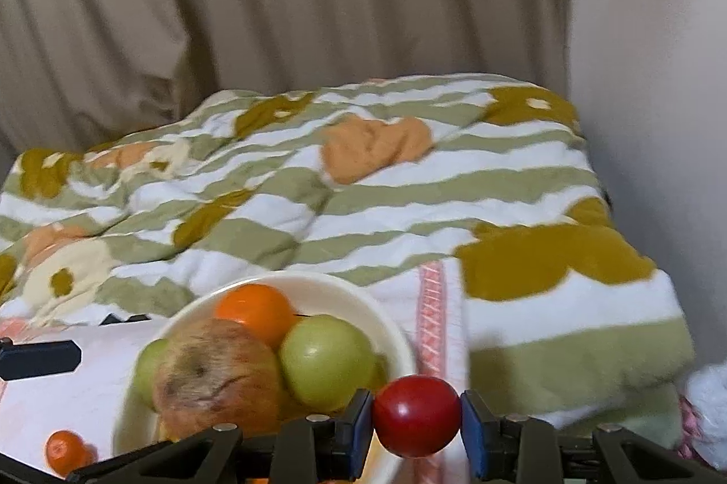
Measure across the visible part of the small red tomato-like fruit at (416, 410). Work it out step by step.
Actual span ≈ 2.7 cm
Endpoints: (416, 375), (416, 457)
Span in the image = 457 - 375 = 82 px
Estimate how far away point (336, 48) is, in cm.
114.8
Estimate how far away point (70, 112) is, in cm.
105.9
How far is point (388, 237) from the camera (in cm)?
62.1
